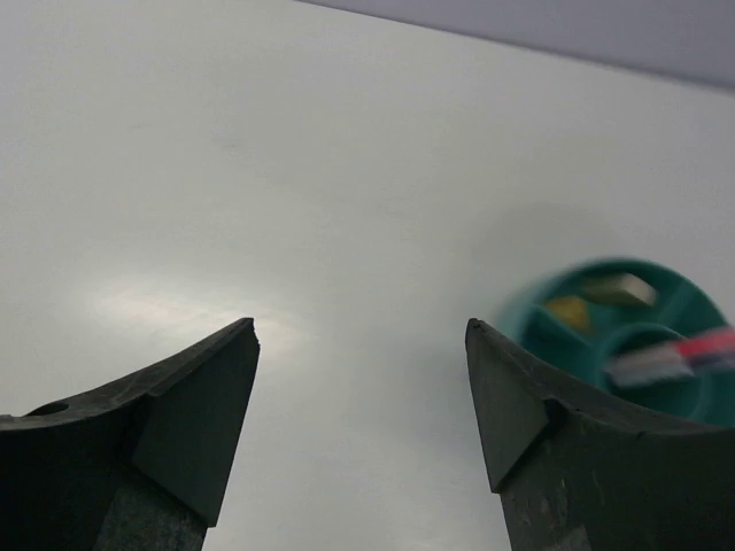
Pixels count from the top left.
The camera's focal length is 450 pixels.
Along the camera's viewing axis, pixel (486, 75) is 38.3 cm out.
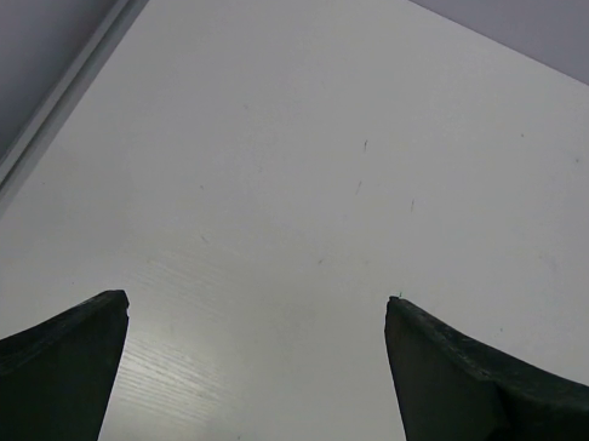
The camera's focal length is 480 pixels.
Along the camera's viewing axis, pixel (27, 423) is 8.6 cm out.
